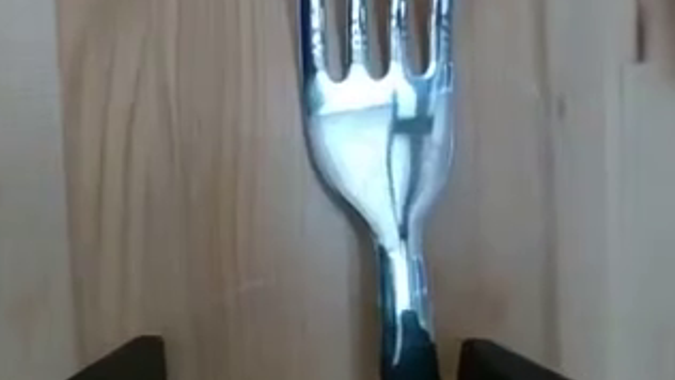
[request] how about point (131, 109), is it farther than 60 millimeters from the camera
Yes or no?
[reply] Yes
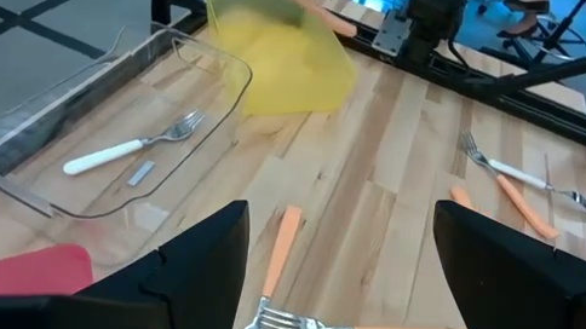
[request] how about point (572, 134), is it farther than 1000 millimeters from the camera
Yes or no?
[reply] No
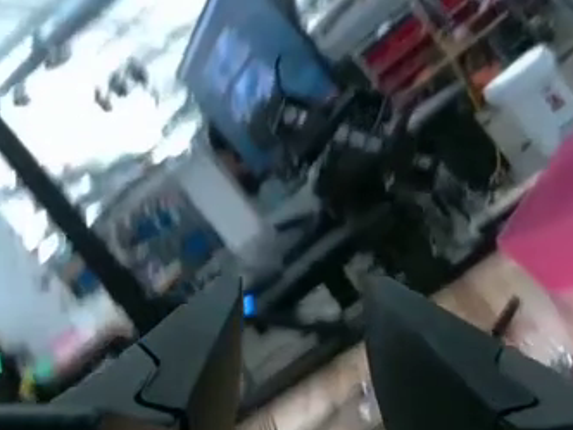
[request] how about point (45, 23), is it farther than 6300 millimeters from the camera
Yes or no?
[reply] No
